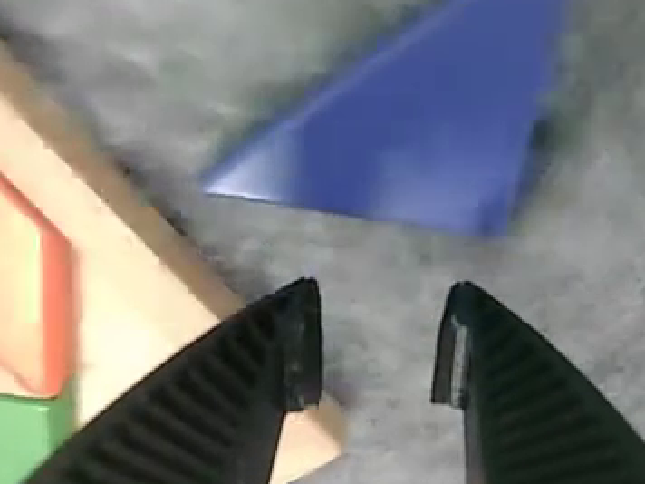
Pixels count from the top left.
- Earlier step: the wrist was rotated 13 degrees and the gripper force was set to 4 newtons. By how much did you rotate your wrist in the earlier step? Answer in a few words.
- 13 degrees
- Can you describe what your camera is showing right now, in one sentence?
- Two dark, ridged gripper fingers are over a mottled grey surface, with a shiny blue triangular piece ahead and the corner of a light wooden object holding red and green pieces at the left.
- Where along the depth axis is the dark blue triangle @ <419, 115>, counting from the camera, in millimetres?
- around 117 millimetres
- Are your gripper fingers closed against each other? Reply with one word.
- No
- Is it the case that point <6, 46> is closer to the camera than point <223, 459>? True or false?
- false
